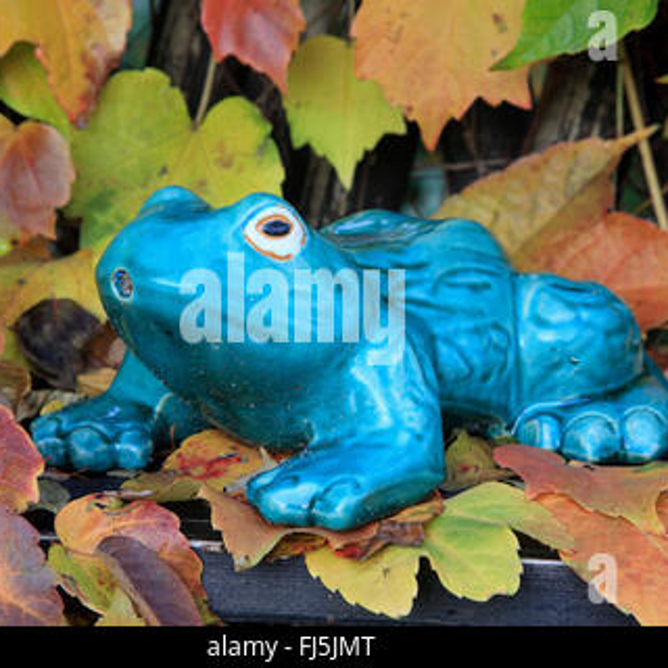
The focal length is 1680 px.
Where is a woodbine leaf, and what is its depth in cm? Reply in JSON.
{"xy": [449, 552], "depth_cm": 49.6}
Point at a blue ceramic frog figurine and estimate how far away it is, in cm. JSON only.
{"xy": [351, 355], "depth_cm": 53.6}
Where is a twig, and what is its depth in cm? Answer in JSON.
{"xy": [643, 145], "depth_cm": 72.7}
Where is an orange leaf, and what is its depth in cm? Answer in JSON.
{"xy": [598, 483], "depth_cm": 52.8}
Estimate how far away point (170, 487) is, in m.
0.53
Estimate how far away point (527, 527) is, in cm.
50.6
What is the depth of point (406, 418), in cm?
53.1
